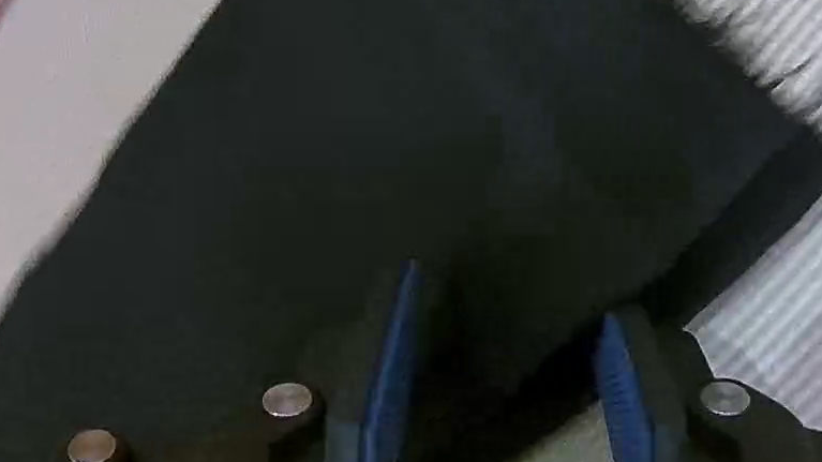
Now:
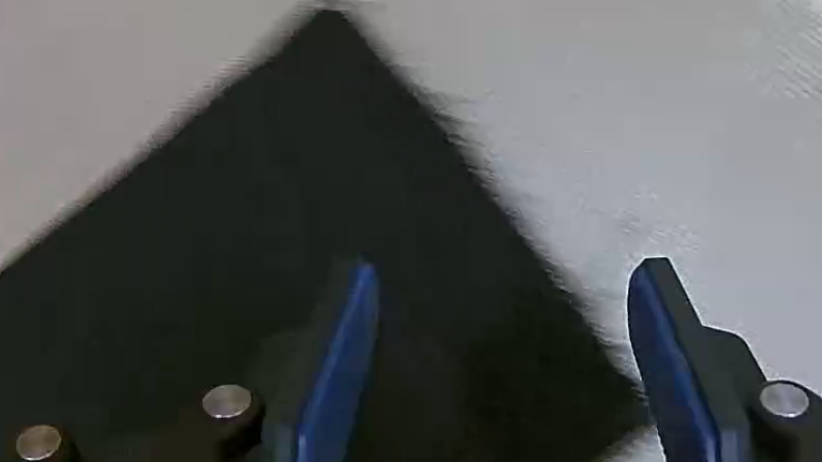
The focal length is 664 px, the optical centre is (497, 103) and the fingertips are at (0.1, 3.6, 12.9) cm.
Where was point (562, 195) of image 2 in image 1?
out of view
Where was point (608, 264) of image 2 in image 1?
out of view
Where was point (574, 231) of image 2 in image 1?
out of view
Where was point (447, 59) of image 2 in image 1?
out of view
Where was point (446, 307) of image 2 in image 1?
[558, 76]
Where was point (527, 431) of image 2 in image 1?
[673, 226]
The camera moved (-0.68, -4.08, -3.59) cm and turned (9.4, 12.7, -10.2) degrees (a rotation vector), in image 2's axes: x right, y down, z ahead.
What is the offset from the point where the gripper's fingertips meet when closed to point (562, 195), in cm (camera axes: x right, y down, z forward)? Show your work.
Match in image 1: out of view, so can't triangulate
Estimated depth ≈ 19.7 cm
Right of the camera = (x - centre x) · depth / focal length = (562 - 497) · 19.7 / 664 = 1.9 cm
Down from the camera = (y - centre y) · depth / focal length = (195 - 103) · 19.7 / 664 = 2.7 cm
Offset = (right, down, depth) - fingertips = (1.9, 2.7, 19.7) - (0.1, 3.6, 12.9) = (1.8, -0.9, 6.8) cm
Would the fingertips close on that exact spot? no
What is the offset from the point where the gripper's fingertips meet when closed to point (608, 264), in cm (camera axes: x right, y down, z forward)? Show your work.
Match in image 1: out of view, so can't triangulate
Estimated depth ≈ 18.2 cm
Right of the camera = (x - centre x) · depth / focal length = (608 - 497) · 18.2 / 664 = 3.0 cm
Down from the camera = (y - centre y) · depth / focal length = (264 - 103) · 18.2 / 664 = 4.4 cm
Offset = (right, down, depth) - fingertips = (3.0, 4.4, 18.2) - (0.1, 3.6, 12.9) = (2.9, 0.8, 5.3) cm
Would the fingertips close on that exact spot? no
